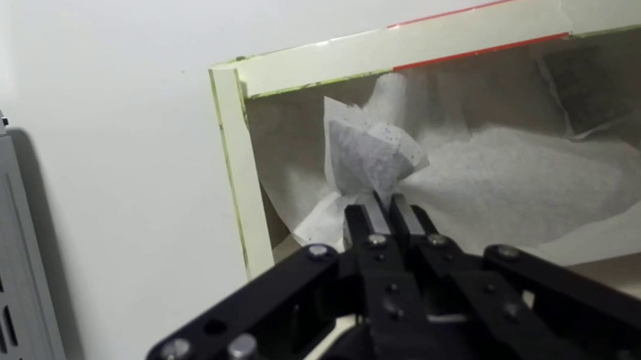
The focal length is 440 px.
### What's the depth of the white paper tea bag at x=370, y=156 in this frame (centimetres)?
It's 16.2 cm away.

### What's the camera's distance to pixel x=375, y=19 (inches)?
Somewhere near 12.2 in.

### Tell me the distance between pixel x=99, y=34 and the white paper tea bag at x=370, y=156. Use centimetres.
Looks like 29.8 cm.

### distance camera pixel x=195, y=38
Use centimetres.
Looks like 34.0 cm.

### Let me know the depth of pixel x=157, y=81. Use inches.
The camera is 13.9 in from pixel x=157, y=81.

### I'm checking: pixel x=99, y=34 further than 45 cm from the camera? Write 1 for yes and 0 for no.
0

